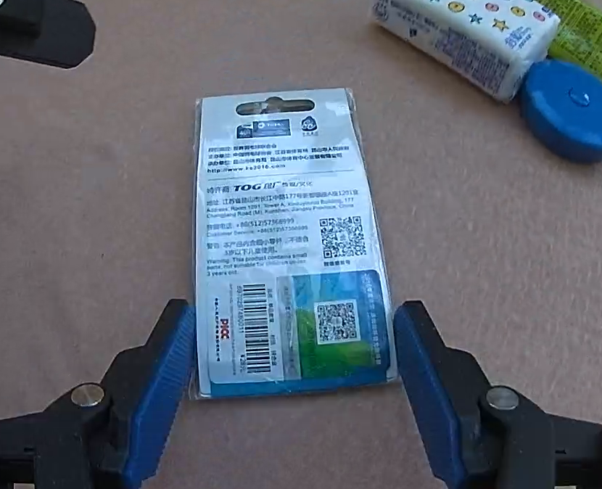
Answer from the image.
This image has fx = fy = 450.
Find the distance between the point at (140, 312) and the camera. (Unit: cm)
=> 13.0
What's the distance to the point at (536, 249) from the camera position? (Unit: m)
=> 0.137
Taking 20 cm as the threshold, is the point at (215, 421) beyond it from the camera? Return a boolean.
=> False
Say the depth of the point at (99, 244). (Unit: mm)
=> 141
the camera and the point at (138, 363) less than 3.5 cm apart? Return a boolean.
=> False
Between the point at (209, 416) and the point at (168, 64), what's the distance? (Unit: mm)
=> 144
